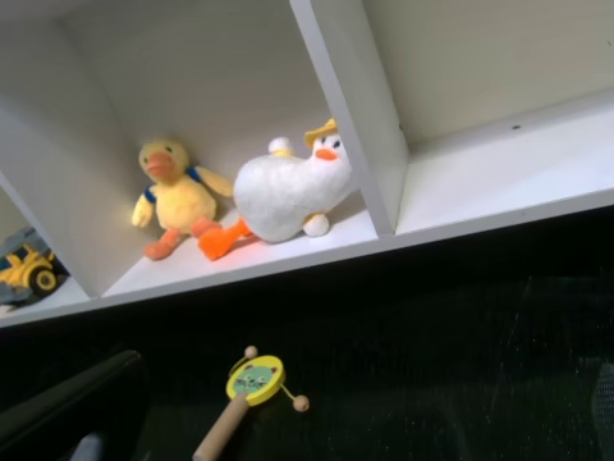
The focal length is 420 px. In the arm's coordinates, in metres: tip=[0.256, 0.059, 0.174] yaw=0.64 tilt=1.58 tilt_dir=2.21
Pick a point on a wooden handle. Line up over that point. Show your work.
Wooden handle: pixel (223, 428)
Where the gripper would land: below the image
Error right in the image ≈ -0.164 m
Error up in the image ≈ 0.135 m
Image right, in the arm's axes = (cos(yaw), sin(yaw)) = (cos(0.64), sin(0.64)) = (0.802, 0.597)
Image up, in the arm's axes = (-sin(yaw), cos(yaw)) = (-0.597, 0.802)
Move = error right * image right + error up * image up = -0.164 * (0.802, 0.597) + 0.135 * (-0.597, 0.802) = (-0.212, 0.010) m
Target = tip + move = (0.256, 0.059) + (-0.212, 0.010) = (0.044, 0.069) m
Distance to move = sqrt((-0.212)^2 + 0.010^2) = 0.212 m
Already lined up (within 0.02 m)? 0.212 >= 0.02, so no
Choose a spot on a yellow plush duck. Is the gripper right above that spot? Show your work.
Yellow plush duck: pixel (174, 194)
Where the gripper would land: below the image
Error right in the image ≈ -0.222 m
Error up in the image ≈ 0.350 m
Image right, in the arm's axes = (cos(yaw), sin(yaw)) = (cos(0.64), sin(0.64)) = (0.802, 0.597)
Image up, in the arm's axes = (-sin(yaw), cos(yaw)) = (-0.597, 0.802)
Move = error right * image right + error up * image up = -0.222 * (0.802, 0.597) + 0.350 * (-0.597, 0.802) = (-0.387, 0.148) m
Target = tip + move = (0.256, 0.059) + (-0.387, 0.148) = (-0.131, 0.207) m
Distance to move = sqrt((-0.387)^2 + 0.148^2) = 0.414 m
Lined up (within 0.02 m)? 0.414 >= 0.02, so no
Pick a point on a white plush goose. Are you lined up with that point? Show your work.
White plush goose: pixel (287, 190)
Where the gripper would land: below the image
Error right in the image ≈ -0.072 m
Error up in the image ≈ 0.247 m
Image right, in the arm's axes = (cos(yaw), sin(yaw)) = (cos(0.64), sin(0.64)) = (0.802, 0.597)
Image up, in the arm's axes = (-sin(yaw), cos(yaw)) = (-0.597, 0.802)
Move = error right * image right + error up * image up = -0.072 * (0.802, 0.597) + 0.247 * (-0.597, 0.802) = (-0.205, 0.155) m
Target = tip + move = (0.256, 0.059) + (-0.205, 0.155) = (0.051, 0.214) m
Distance to move = sqrt((-0.205)^2 + 0.155^2) = 0.257 m
Lined up (within 0.02 m)? 0.257 >= 0.02, so no
